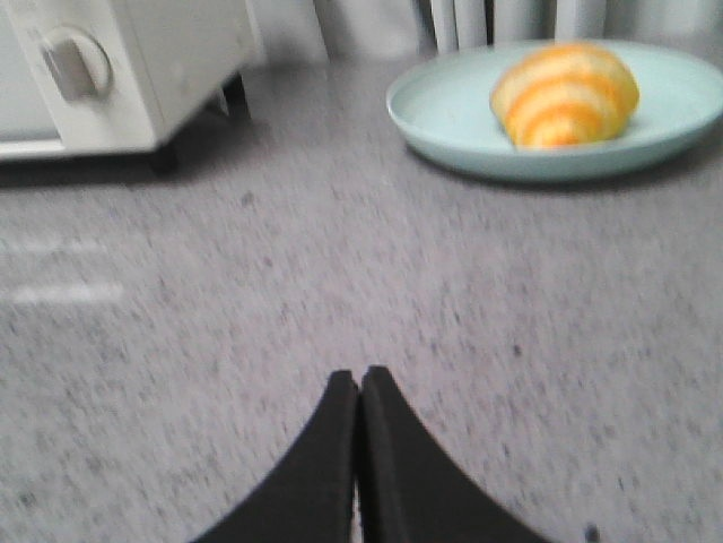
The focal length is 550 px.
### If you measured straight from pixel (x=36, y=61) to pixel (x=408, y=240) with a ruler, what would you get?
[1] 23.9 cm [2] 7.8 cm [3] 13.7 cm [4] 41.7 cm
[1] 23.9 cm

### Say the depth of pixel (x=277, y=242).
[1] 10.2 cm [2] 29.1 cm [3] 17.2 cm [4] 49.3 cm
[2] 29.1 cm

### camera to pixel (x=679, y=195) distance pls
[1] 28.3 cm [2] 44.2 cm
[1] 28.3 cm

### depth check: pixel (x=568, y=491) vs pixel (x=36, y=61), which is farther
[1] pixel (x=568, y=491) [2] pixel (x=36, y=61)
[2] pixel (x=36, y=61)

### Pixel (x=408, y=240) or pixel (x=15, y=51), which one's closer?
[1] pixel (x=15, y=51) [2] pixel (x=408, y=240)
[2] pixel (x=408, y=240)

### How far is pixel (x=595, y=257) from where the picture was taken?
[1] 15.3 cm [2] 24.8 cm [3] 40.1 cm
[2] 24.8 cm

